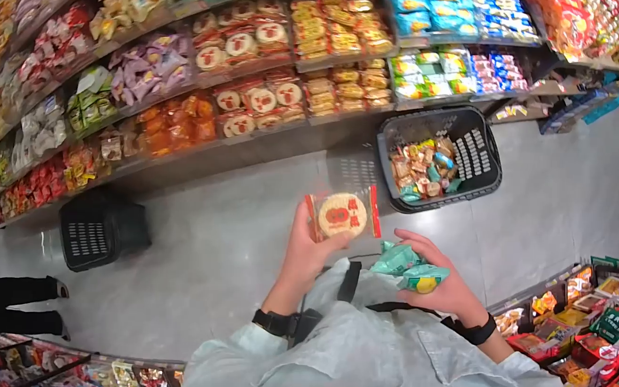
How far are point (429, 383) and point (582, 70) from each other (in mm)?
1491

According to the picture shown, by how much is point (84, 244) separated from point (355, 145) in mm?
1746

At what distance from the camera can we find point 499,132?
4.540 ft

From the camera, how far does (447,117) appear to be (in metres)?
1.18

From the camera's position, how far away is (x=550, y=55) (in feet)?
2.36

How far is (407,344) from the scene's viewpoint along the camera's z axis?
0.33 metres

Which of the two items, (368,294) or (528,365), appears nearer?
(528,365)

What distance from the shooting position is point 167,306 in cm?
159.5

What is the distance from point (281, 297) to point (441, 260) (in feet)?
0.83

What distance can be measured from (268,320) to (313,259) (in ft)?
0.39

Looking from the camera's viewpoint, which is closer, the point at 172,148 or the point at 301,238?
the point at 301,238

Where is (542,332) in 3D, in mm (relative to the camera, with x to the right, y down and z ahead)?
(1138, 699, 967)

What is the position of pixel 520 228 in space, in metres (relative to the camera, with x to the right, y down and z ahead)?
(1.211, 0.200, 1.345)

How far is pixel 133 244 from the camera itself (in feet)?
5.17

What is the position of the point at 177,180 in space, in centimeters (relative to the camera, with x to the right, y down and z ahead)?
(-76.1, -7.8, 155.5)

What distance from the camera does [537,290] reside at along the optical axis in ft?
4.01

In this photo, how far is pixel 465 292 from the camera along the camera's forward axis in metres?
0.39

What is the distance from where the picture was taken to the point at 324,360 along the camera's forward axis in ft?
0.91

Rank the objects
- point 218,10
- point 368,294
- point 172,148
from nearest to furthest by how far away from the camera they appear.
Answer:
point 368,294
point 218,10
point 172,148

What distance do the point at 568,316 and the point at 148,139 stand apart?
2.03 meters

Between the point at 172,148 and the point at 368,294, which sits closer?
the point at 368,294

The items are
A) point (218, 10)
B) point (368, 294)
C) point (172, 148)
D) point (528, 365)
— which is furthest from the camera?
point (172, 148)

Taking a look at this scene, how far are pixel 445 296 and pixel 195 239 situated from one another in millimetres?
1497
